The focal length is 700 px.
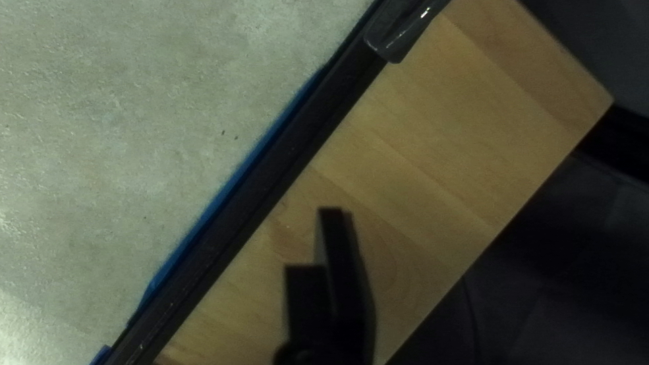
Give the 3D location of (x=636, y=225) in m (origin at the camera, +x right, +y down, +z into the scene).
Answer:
(0.521, 0.074, 1.231)

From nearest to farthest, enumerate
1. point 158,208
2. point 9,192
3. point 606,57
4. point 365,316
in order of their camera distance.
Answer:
1. point 365,316
2. point 9,192
3. point 158,208
4. point 606,57

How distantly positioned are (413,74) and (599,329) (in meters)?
1.03

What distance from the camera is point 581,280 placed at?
1250mm

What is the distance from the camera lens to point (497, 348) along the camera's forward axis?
124.7cm

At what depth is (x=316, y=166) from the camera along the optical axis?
391 mm

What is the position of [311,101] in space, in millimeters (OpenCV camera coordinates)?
(-7, -41, 362)

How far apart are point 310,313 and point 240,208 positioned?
0.810ft

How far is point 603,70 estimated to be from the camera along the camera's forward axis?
41.1 cm

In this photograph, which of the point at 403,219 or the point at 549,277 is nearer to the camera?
the point at 403,219

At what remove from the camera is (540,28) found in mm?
401

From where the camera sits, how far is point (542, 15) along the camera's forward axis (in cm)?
39.9

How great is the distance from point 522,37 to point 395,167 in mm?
98

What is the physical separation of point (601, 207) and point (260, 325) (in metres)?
0.96

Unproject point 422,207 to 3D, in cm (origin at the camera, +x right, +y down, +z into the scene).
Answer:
(5.6, 1.5, 41.8)

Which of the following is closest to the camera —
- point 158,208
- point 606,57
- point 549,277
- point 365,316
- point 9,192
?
point 365,316

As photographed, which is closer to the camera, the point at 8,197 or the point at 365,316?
the point at 365,316

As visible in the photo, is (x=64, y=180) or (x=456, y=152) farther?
(x=456, y=152)

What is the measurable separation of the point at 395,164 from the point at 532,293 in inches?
36.45

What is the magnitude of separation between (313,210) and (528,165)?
132 millimetres

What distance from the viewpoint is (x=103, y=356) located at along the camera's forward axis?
0.39 m

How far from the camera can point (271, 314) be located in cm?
41.4

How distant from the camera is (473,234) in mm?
434
